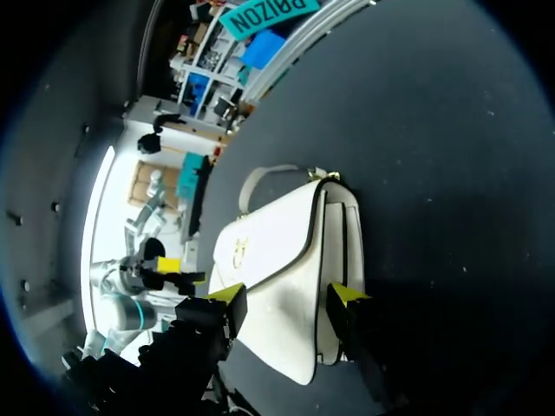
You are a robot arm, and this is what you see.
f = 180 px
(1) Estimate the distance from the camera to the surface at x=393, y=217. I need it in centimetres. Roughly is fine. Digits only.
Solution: 11
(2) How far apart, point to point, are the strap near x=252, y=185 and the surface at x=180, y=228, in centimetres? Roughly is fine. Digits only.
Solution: 174
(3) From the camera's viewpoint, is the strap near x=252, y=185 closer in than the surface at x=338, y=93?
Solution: No.
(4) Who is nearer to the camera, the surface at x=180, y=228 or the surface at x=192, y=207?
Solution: surface at x=192, y=207
